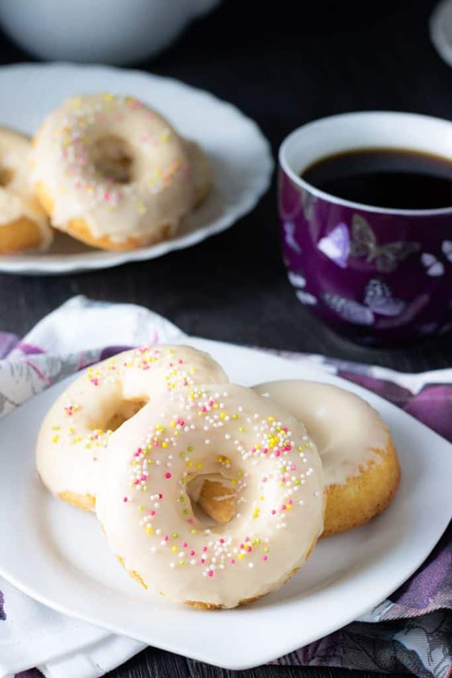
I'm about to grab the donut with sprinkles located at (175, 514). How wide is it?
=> 7.9 centimetres.
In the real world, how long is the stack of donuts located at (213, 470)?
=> 12.7 centimetres.
